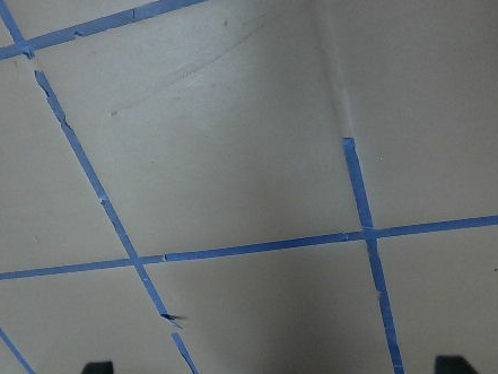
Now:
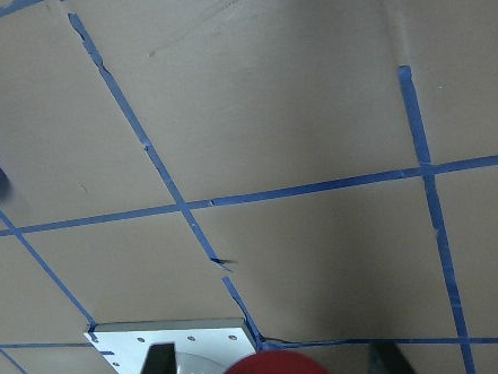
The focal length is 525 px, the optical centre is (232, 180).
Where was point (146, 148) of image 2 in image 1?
[102, 202]
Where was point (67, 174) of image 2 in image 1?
[20, 225]
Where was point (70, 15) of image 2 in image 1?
[36, 72]
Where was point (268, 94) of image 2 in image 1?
[223, 156]
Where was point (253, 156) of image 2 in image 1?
[207, 214]
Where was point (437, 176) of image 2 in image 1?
[379, 240]
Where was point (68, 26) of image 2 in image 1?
[33, 82]
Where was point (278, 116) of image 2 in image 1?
[232, 178]
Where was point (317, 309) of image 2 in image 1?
[265, 367]
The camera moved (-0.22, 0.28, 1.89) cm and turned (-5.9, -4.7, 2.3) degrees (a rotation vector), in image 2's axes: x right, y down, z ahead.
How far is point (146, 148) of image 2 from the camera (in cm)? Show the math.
Match in image 1: (102, 202)
Lens distortion: small
Without the rotation = (102, 202) rotated by (5.9, 4.7, -2.3) degrees = (147, 152)
Parallax in y = 152 - 148 = 4 px, too small to triangulate
Estimated depth ~ 50.5 cm
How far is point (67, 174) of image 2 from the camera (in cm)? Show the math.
Match in image 1: (20, 225)
Lens distortion: small
Without the rotation = (20, 225) rotated by (5.9, 4.7, -2.3) degrees = (70, 178)
Parallax in y = 178 - 174 = 4 px, too small to triangulate
Estimated depth ~ 55.5 cm
